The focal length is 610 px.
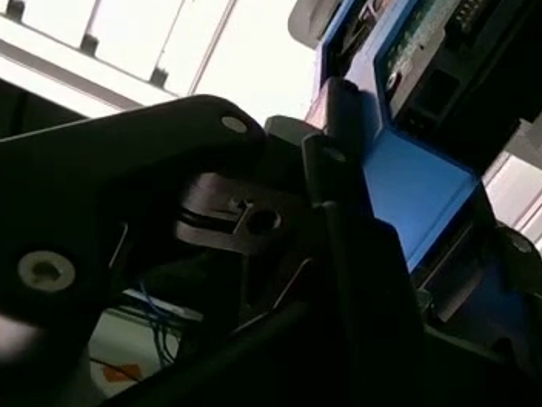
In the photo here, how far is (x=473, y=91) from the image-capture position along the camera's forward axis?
0.377ft

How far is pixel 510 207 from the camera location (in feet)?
1.21

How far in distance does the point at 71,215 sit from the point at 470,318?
0.07 m

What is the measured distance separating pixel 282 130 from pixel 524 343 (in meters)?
0.06

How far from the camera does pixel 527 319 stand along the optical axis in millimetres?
92

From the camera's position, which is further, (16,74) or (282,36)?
(16,74)

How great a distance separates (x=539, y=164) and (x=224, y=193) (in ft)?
0.95

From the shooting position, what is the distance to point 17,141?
0.09 m

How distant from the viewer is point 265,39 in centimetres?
32.9

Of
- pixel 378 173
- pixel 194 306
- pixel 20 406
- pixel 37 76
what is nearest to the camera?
pixel 20 406

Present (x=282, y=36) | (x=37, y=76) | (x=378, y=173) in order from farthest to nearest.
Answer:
(x=37, y=76)
(x=282, y=36)
(x=378, y=173)

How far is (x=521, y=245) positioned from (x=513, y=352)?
1.24 inches

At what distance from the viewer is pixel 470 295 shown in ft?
0.39

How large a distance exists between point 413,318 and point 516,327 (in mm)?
26

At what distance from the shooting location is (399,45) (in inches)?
5.69

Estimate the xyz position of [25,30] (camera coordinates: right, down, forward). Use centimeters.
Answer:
(-12.9, -9.2, 33.8)

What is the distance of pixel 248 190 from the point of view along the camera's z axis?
10.7cm

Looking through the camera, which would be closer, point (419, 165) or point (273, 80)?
point (419, 165)

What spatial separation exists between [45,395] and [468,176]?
86mm

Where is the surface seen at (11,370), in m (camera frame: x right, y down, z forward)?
(-0.028, 0.018, 0.070)

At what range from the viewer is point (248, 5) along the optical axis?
1.052ft

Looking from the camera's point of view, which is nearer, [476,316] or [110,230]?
[110,230]

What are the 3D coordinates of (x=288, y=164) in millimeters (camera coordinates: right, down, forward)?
(4, -7, 115)
